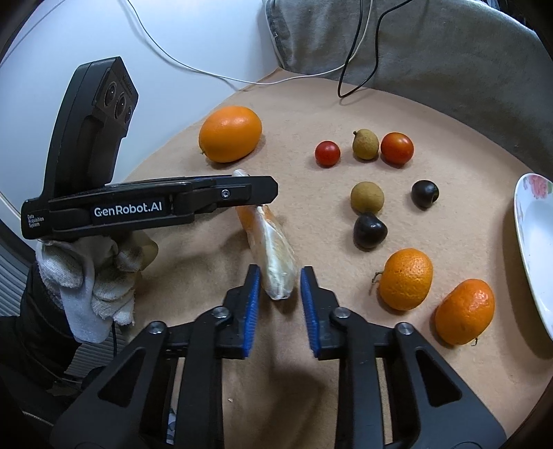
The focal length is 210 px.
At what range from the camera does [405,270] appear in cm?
9.6

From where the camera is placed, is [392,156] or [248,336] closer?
[248,336]

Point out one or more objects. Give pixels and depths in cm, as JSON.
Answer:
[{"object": "segment", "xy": [271, 249], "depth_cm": 11.5}]

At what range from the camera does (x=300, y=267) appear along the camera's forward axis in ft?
0.47

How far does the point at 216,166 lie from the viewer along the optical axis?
9.38 inches

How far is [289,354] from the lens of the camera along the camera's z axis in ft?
0.36

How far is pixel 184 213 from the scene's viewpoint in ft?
0.30

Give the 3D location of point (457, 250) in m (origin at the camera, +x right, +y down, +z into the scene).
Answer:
(0.136, 0.025, 0.116)

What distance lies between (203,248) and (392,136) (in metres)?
0.20

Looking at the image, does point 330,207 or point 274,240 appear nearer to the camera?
point 274,240

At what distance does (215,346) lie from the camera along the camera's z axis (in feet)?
0.20

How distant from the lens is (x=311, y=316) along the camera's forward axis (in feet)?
0.26

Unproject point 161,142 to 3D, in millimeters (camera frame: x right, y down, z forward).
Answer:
(-209, -136, 324)

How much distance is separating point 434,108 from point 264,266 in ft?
1.03

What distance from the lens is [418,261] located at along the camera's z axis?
3.81 inches

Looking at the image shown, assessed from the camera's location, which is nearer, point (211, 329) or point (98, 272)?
point (211, 329)

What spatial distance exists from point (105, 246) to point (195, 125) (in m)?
0.30

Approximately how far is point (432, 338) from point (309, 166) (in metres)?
0.18
